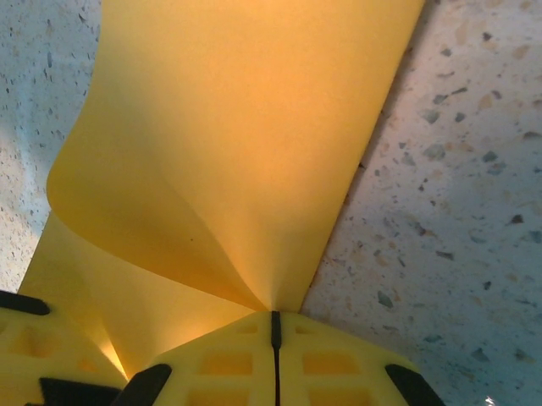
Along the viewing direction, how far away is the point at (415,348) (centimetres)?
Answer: 7.6 cm
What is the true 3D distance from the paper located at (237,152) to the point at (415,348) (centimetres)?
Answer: 6.4 cm
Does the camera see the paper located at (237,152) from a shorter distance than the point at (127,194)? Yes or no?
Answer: Yes
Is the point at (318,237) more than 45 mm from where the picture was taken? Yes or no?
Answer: Yes
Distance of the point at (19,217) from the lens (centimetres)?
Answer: 17.2 cm
